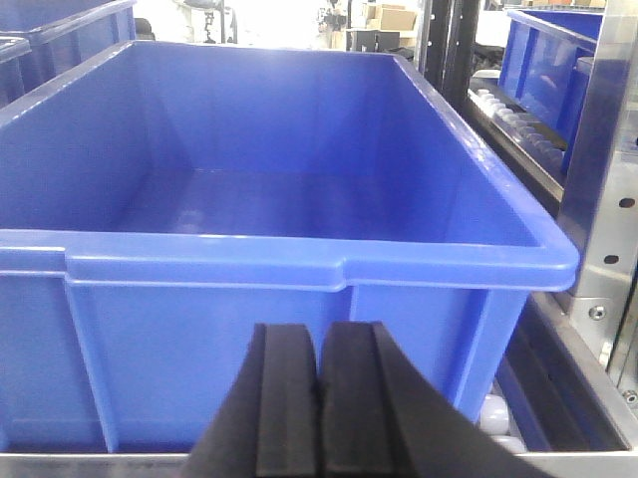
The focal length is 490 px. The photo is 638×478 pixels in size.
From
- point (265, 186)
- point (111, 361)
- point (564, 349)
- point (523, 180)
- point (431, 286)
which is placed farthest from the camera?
point (523, 180)

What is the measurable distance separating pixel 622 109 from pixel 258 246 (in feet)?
0.978

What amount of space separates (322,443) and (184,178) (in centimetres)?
61.7

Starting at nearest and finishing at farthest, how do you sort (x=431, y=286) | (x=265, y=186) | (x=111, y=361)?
1. (x=431, y=286)
2. (x=111, y=361)
3. (x=265, y=186)

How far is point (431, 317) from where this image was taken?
26.1 cm

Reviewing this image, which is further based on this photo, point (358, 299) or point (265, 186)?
point (265, 186)

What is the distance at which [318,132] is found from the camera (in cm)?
67.1

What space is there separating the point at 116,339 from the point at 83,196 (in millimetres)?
248

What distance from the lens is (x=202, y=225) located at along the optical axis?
1.840 feet

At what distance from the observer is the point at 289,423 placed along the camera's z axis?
0.078m

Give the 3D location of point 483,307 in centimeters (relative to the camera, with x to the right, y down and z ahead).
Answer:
(8.3, 4.3, 25.0)

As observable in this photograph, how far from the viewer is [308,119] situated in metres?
0.662

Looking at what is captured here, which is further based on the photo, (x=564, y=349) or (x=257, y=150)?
(x=257, y=150)

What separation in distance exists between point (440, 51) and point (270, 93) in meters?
0.437

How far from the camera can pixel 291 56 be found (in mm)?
625

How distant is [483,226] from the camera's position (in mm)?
316

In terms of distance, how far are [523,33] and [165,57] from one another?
709 mm

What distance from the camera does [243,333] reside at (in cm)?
25.9

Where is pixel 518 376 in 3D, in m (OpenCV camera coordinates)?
(0.177, 0.137, 0.441)

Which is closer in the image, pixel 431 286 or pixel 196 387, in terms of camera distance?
pixel 431 286

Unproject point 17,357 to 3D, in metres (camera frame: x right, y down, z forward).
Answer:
(-0.158, 0.071, 0.262)

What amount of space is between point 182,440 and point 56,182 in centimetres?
24.0

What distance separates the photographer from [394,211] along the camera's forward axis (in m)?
0.568
